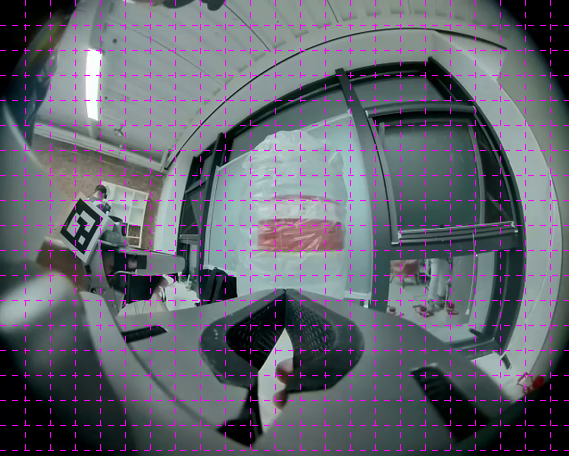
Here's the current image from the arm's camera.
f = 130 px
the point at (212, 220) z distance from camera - 1.49 m
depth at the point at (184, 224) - 1.87 m
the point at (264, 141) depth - 0.28 m
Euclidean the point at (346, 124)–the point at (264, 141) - 0.87 m
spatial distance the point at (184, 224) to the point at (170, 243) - 0.39 m
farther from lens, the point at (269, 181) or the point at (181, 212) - the point at (181, 212)
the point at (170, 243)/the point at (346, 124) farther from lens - the point at (170, 243)
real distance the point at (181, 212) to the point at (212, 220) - 0.99 m
